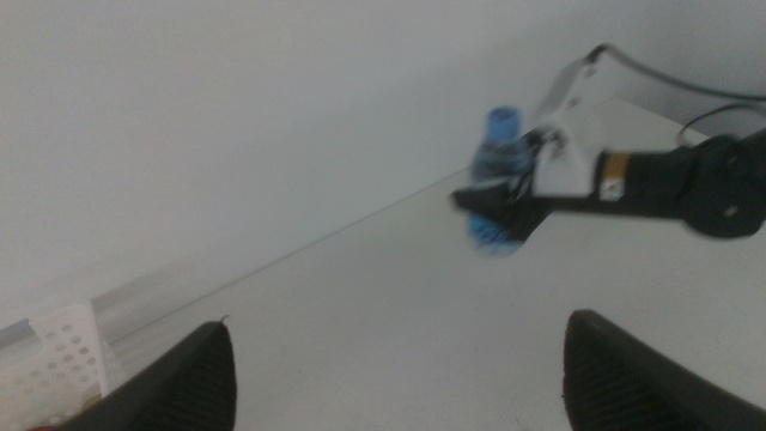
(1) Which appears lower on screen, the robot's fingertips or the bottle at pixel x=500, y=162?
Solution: the robot's fingertips
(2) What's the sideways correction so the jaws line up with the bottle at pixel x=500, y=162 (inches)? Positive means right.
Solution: 4.2
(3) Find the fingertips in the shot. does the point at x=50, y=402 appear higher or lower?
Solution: lower
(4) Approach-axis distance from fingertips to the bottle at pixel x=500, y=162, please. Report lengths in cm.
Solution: 38.3
